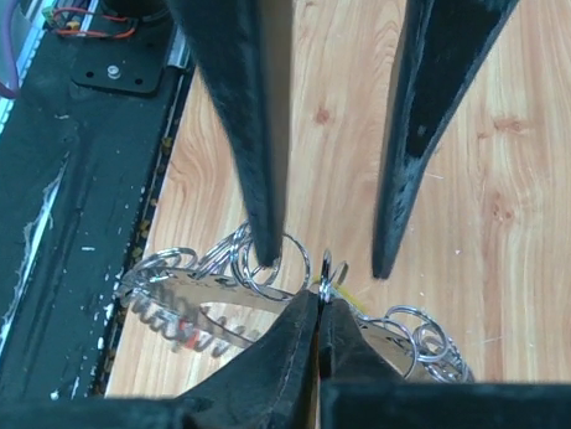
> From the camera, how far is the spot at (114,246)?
40 cm
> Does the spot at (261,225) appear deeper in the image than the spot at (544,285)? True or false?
false
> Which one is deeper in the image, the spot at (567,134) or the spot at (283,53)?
the spot at (567,134)
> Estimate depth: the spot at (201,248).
41 cm
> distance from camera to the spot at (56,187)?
42 cm
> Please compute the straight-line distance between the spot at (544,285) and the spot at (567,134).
15 cm
